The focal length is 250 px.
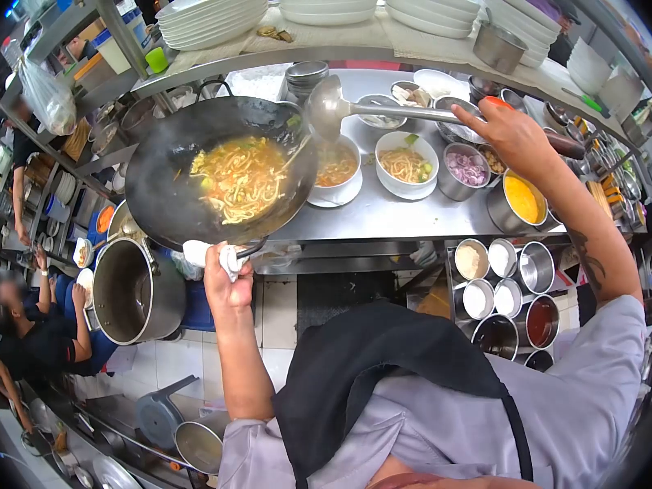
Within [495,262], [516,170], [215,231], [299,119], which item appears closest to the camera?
[516,170]

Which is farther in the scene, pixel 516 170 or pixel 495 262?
pixel 495 262

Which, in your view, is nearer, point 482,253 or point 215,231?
point 215,231

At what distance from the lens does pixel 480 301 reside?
65.1 cm

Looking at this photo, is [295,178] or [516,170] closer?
[516,170]

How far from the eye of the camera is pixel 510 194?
2.062 ft

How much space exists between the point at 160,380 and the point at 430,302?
69.24 inches

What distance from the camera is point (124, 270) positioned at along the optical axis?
809mm

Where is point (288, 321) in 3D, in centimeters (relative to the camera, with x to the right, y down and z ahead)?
(-21.2, 44.3, 139.8)

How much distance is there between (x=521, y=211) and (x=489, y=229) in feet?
0.430

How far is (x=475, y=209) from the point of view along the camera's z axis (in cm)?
71.0

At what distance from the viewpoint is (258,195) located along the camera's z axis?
543mm

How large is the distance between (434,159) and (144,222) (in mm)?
759

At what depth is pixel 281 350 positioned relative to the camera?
52.28 inches

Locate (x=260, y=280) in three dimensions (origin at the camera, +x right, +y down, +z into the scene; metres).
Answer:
(-0.380, 0.213, 1.435)

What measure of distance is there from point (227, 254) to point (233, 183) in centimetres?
26.5

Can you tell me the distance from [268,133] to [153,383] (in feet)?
5.850

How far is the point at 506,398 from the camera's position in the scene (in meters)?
0.165

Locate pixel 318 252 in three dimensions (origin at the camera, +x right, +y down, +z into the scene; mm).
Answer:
(-32, 32, 1045)

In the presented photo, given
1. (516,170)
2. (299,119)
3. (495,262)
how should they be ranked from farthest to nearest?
(495,262)
(299,119)
(516,170)

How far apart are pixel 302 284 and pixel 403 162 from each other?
3.150 ft

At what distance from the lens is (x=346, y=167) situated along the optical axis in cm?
66.6

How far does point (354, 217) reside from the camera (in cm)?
71.3
